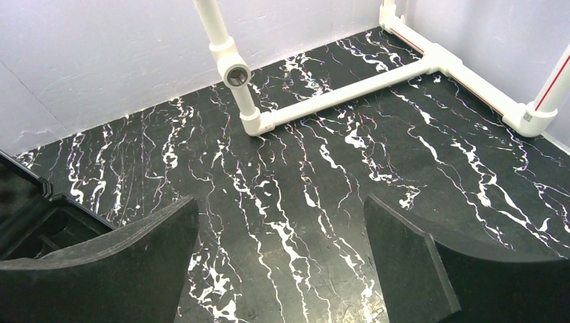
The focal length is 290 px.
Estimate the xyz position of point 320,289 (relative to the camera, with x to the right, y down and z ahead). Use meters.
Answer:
(0.041, 0.146, 0.340)

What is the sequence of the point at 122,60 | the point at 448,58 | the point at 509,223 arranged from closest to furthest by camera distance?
the point at 509,223
the point at 448,58
the point at 122,60

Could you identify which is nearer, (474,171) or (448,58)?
(474,171)

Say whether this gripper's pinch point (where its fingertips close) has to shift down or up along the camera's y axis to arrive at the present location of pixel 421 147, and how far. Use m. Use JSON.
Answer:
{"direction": "up", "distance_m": 0.045}

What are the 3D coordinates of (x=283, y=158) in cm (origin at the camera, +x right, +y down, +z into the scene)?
(-0.2, -1.0, 47.3)

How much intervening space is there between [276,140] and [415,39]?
0.351 metres

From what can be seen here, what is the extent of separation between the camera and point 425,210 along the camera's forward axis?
37.8cm

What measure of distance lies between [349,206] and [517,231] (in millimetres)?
198

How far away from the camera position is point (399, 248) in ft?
0.343

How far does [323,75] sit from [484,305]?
0.572m

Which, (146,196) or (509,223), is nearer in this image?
(509,223)

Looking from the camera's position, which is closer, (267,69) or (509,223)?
(509,223)

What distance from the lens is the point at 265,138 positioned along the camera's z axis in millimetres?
509

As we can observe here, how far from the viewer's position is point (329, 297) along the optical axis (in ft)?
1.093

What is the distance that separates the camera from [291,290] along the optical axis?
1.132 ft

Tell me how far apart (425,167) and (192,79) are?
19.11 inches

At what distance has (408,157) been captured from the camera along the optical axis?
0.435 m

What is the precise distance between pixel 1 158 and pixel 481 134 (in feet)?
2.322

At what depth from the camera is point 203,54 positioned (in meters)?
0.592

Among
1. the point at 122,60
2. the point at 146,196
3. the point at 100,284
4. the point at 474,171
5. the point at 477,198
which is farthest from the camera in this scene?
the point at 122,60

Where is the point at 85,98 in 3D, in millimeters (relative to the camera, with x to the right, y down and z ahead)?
(-398, -131, 574)

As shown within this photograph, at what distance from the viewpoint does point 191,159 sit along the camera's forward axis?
50.6 cm

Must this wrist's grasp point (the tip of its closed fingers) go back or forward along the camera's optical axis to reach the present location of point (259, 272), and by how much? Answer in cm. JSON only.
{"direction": "forward", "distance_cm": 21.6}

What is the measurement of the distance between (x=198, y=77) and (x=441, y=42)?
0.513m

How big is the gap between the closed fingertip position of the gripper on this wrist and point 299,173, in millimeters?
301

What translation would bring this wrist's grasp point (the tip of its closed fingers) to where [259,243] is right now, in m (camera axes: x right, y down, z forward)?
(-0.032, 0.086, 0.239)

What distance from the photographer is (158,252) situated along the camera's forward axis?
0.333 feet
